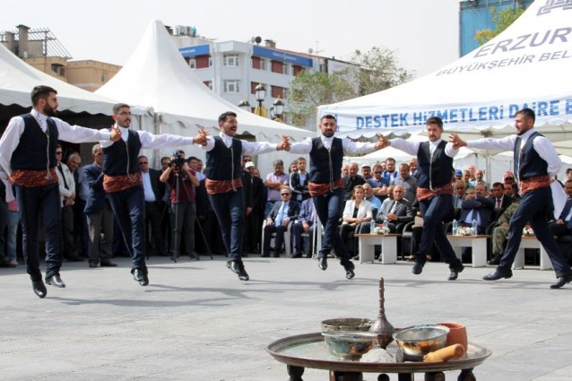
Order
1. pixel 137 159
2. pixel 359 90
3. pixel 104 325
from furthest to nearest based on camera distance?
pixel 359 90 → pixel 137 159 → pixel 104 325

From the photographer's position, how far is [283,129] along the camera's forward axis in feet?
64.2

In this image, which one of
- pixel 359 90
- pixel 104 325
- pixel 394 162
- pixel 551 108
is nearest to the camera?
pixel 104 325

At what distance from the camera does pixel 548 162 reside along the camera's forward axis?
940cm

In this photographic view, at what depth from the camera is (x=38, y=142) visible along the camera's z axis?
28.9 feet

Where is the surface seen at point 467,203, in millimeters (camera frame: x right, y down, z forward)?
(2891, 214, 13903)

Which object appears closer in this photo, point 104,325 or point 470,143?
point 104,325

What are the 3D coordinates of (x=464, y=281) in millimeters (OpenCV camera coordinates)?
(2134, 1091, 10416)

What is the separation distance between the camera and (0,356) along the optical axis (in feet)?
18.4

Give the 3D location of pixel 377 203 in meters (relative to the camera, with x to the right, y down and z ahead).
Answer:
(1.62, 0.22, 15.41)

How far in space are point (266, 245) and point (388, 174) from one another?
9.49ft

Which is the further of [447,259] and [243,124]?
[243,124]

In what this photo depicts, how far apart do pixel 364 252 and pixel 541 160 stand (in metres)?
4.94

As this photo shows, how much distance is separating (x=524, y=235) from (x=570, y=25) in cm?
337

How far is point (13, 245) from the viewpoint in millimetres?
13364

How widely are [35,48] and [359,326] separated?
63.5 meters

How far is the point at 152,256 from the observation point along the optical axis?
15705 mm

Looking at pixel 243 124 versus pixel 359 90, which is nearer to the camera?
pixel 243 124

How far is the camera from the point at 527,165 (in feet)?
31.1

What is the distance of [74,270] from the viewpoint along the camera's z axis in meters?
12.6

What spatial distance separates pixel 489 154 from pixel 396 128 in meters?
5.43

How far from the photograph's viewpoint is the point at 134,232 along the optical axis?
9.80 metres

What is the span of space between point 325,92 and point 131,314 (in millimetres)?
55724
